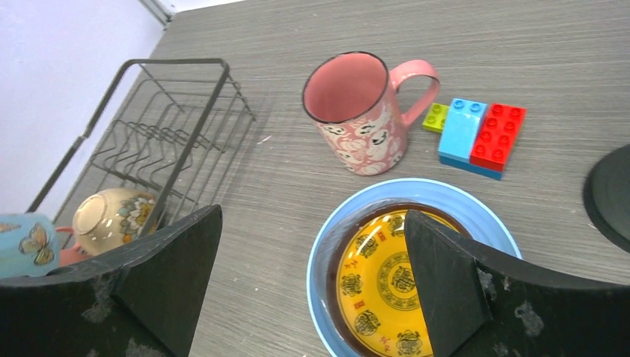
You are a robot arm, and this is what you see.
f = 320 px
- left or right from the fingertips to the light blue plate at [432, 193]: right
- forward fingertip travel left to the light blue plate at [432, 193] (centimetres): 11.3
- remaining stroke from fingertips to the pink mug at [351, 87] (centimetres): 21.8
- jaw tip to the yellow patterned plate at [377, 312] distance (centimetres): 20.1
- the pink mug at [351, 87] sideways distance from gripper (centimetres): 4.0 to the right
